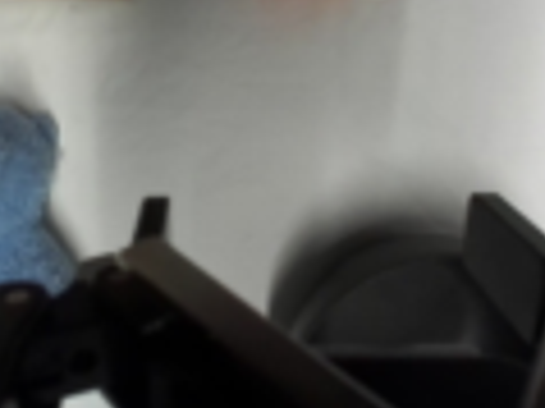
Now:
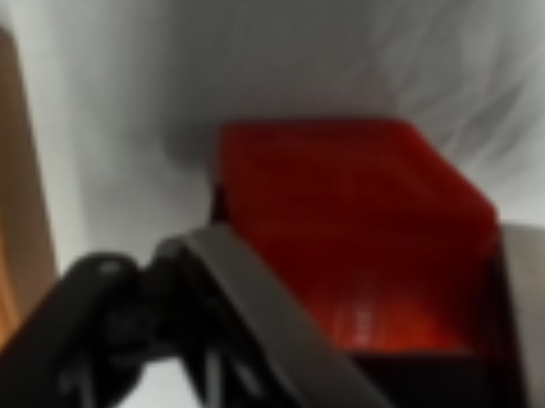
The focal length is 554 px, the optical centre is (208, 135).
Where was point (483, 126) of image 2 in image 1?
out of view
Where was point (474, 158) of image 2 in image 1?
out of view
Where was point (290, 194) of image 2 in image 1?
out of view
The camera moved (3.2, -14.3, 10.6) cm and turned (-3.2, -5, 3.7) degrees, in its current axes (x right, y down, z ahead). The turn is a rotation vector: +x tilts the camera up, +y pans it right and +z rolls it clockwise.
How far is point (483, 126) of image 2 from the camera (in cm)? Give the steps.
In image 1: out of view, so can't triangulate
Depth ≈ 16.1 cm
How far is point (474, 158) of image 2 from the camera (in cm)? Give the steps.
In image 1: out of view, so can't triangulate
Depth ≈ 16.4 cm
